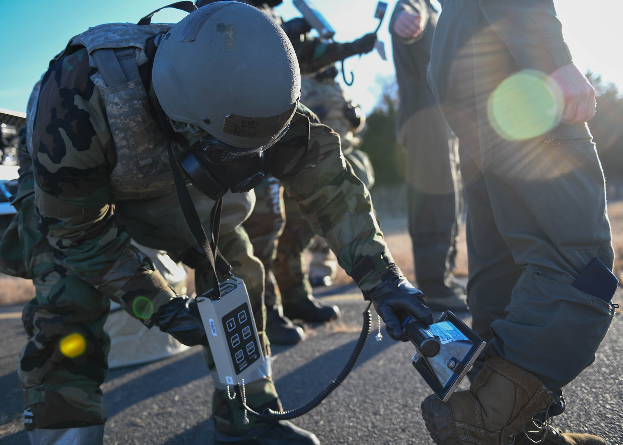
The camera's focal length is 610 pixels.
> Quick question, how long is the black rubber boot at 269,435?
It's about 0.27 m long.
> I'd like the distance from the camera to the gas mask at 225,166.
The depth is 1.42 m.
